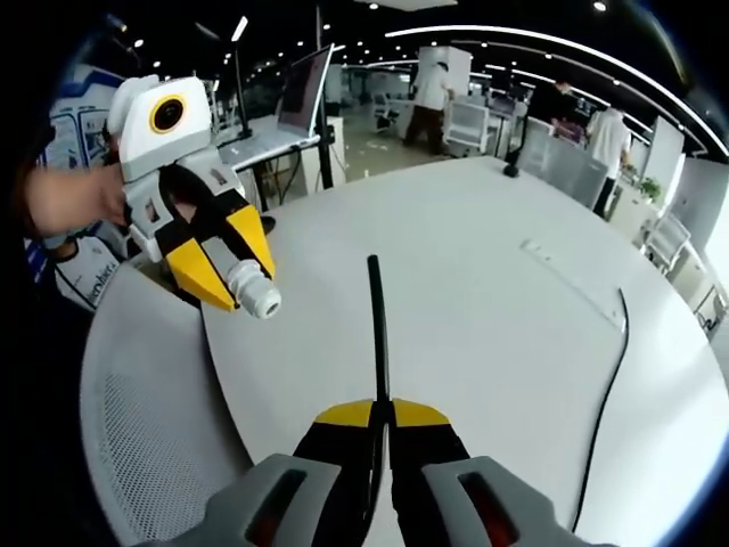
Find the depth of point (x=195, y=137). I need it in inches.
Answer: around 4.5 inches
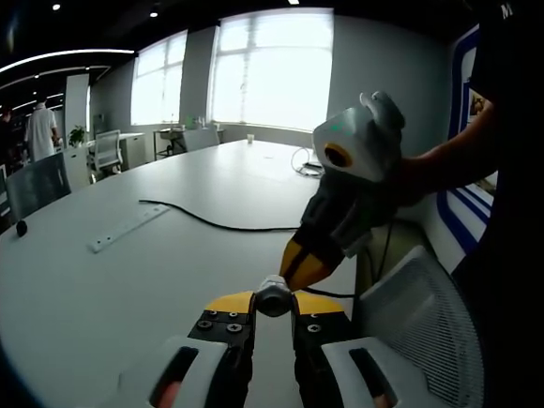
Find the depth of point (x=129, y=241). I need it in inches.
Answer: around 16.1 inches
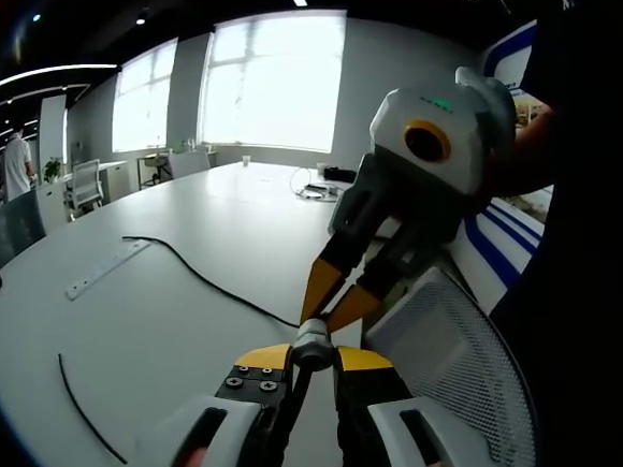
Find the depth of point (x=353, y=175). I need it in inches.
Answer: around 66.0 inches
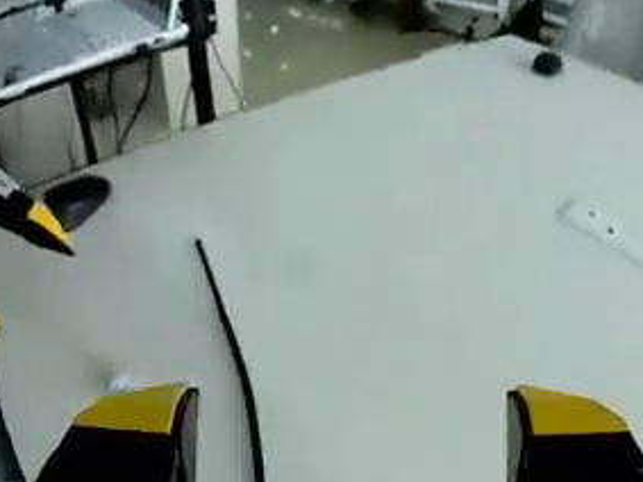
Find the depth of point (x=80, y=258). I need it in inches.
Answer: around 17.7 inches
